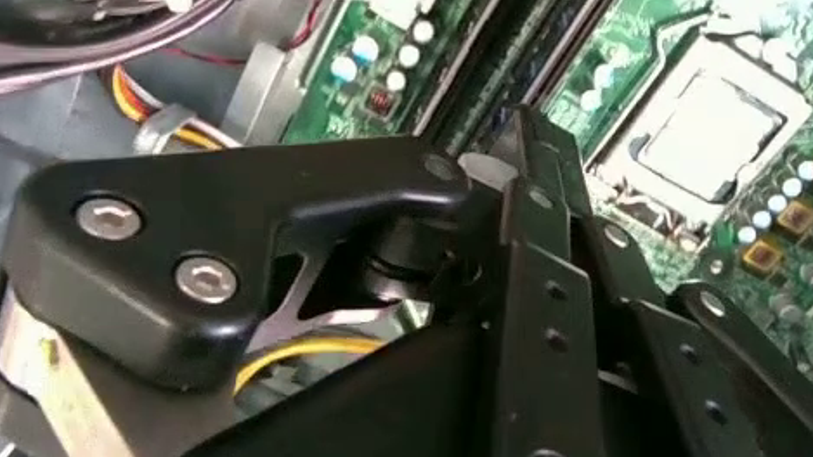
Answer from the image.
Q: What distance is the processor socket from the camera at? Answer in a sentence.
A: Its depth is about 216 millimeters.
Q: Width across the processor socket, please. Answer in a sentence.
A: I'd put it at 55 millimeters.
